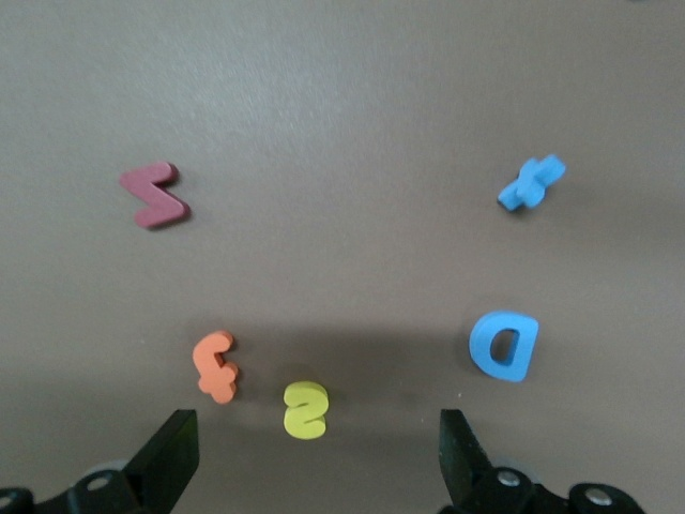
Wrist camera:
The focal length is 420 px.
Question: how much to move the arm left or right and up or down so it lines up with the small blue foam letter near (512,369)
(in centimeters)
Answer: 8.8 to the right and 0.9 up

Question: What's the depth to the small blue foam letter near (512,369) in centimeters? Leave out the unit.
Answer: 19.3

